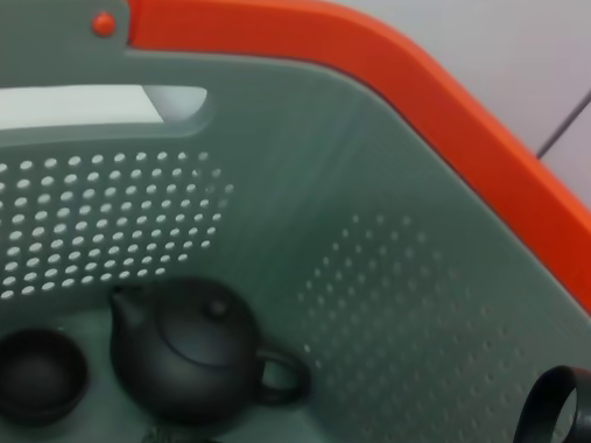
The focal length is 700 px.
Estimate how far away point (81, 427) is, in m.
0.342
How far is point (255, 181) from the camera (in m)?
0.356
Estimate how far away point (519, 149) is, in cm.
26.9
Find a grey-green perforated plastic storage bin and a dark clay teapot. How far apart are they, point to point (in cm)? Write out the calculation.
Grey-green perforated plastic storage bin: pixel (395, 240), depth: about 32.2 cm
Dark clay teapot: pixel (190, 354), depth: about 34.0 cm
Difference across the image: about 10.9 cm
Depth difference = 34.0 - 32.2 = 1.8 cm
Total distance = sqrt(difference across the image^2 + depth difference^2) = sqrt(10.9^2 + 1.8^2) = 11.0 cm
